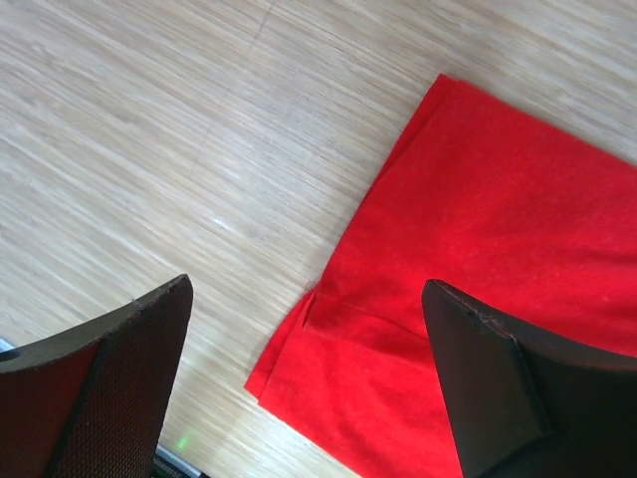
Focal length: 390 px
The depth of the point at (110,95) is 22.4 cm.
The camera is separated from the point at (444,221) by 19.0 cm.
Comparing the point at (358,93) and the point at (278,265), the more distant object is the point at (278,265).
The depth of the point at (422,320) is 21.2 cm.
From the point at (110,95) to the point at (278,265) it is 13.8 cm.
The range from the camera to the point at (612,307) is 18.0 cm.
